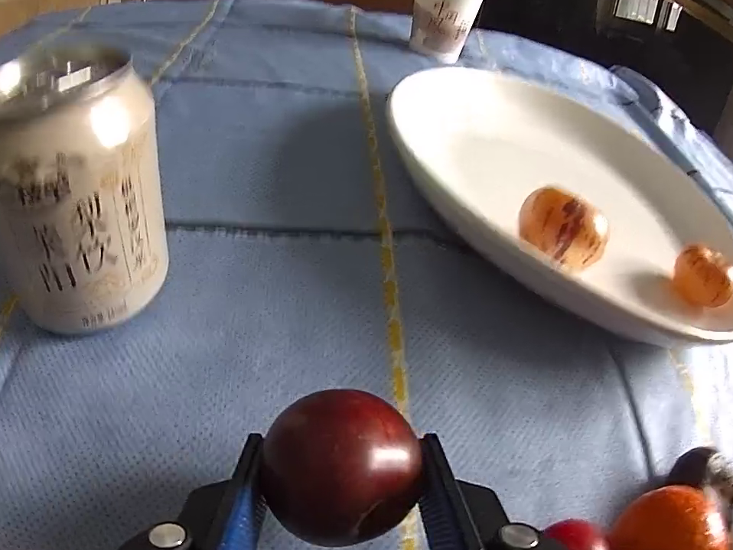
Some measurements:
Q1. The dark red plum — how wide is it in reality? Roughly is fine. Answer in a sentence.
A1. From the image, the width of the dark red plum is estimated at 4 centimetres.

Q2. In this picture, how far from the camera is the dark red plum? Roughly is fine. Answer in a sentence.
A2. The dark red plum sits 10 centimetres from the camera.

Q3. Find the distance between the pale drink can and the camera. Roughly is fine. Answer in a sentence.
A3. The range from the camera to the pale drink can is 11 centimetres.

